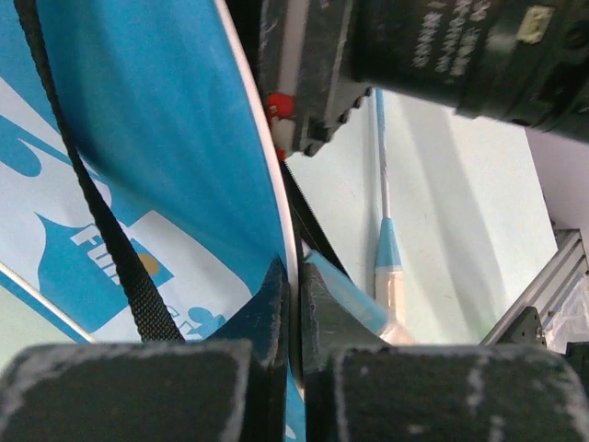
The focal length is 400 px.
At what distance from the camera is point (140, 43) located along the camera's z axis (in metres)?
0.14

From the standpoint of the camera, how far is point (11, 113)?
0.724 ft

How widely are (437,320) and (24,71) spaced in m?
0.41

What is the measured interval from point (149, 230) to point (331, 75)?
0.593ft

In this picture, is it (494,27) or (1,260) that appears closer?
(494,27)

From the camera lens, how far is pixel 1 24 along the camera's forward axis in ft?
0.72

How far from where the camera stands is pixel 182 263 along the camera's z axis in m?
0.26

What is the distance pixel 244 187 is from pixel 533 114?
0.09 meters

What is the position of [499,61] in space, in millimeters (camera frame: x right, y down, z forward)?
(49, -38, 92)

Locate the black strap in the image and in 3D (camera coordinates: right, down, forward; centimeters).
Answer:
(100, 207), at (-10.8, -0.7, 22.3)

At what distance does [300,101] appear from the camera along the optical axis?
106mm

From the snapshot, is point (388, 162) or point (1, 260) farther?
point (388, 162)

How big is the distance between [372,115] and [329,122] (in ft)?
0.95

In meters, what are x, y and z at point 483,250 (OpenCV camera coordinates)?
(0.231, 0.035, 0.476)

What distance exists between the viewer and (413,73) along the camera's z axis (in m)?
0.10

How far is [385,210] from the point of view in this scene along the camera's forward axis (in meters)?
0.38

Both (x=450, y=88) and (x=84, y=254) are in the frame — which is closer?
(x=450, y=88)

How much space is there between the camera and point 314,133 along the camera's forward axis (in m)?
0.12
